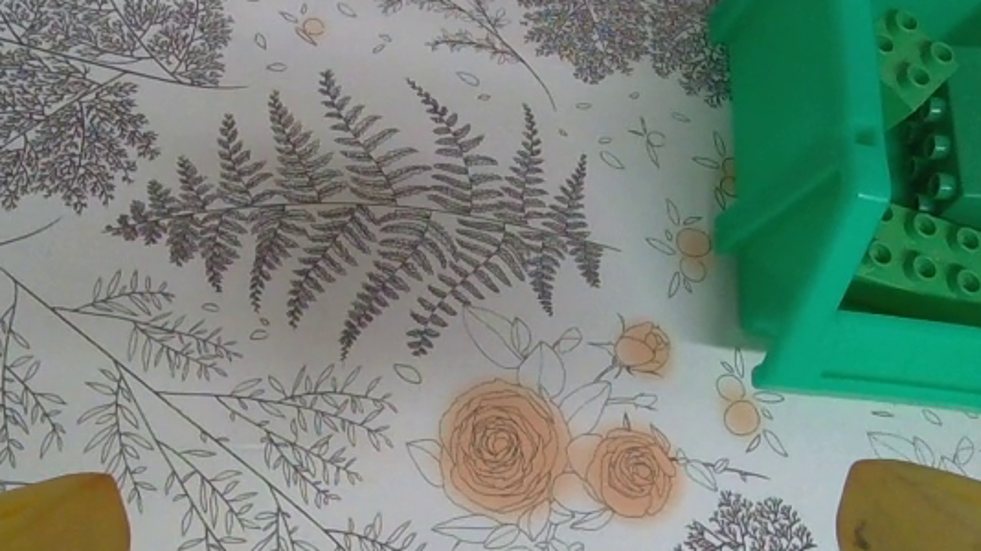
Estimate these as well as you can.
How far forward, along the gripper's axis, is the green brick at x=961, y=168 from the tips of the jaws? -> 16.4 centimeters
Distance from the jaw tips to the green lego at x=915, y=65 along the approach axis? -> 17.7 centimeters
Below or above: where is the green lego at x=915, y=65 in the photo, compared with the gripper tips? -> above
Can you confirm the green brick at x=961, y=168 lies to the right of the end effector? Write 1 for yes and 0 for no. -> 1
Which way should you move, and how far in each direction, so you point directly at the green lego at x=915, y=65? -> 15.2 centimeters to the right and 2.0 centimeters up
